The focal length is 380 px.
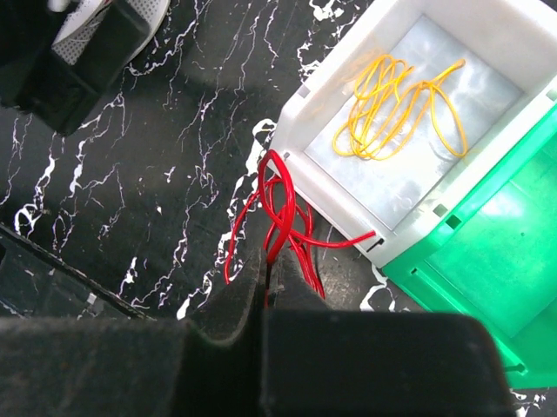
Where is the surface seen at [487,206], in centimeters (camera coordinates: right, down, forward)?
(16.1, -0.2, 28.3)

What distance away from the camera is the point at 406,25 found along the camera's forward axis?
10.90 inches

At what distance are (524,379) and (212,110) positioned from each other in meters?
0.315

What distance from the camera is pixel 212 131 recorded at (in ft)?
1.121

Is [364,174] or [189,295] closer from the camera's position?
[364,174]

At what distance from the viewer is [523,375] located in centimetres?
23.7

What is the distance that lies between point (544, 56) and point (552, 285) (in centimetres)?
16.4

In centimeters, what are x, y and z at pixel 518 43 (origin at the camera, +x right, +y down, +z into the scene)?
(15.2, -10.5, 23.2)

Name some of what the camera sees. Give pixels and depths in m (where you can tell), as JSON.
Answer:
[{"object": "white bin", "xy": [531, 22], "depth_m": 0.210}, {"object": "table", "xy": [165, 130], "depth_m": 0.354}, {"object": "yellow cable", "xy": [396, 109]}, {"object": "red cable", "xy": [283, 217]}]

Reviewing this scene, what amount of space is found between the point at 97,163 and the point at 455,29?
0.335 metres

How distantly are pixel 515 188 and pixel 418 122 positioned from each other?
89mm

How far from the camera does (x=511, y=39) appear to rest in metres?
0.235

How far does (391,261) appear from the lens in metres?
0.263

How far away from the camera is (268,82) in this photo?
32.8cm

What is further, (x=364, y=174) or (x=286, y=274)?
(x=364, y=174)

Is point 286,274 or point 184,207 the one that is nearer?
point 286,274

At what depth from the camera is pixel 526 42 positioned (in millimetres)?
226

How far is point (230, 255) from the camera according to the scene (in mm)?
337
